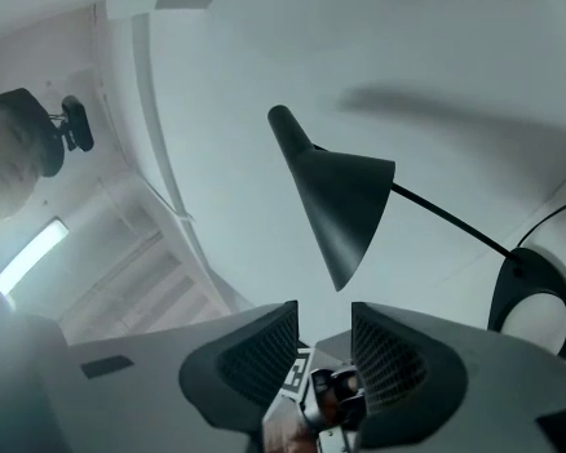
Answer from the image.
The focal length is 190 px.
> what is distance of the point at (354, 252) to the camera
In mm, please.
148 mm.
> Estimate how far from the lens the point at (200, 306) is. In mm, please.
4358 mm.
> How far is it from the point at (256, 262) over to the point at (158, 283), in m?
3.235 m.
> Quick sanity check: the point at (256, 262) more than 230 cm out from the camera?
No.
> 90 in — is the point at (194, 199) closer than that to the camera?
Yes.
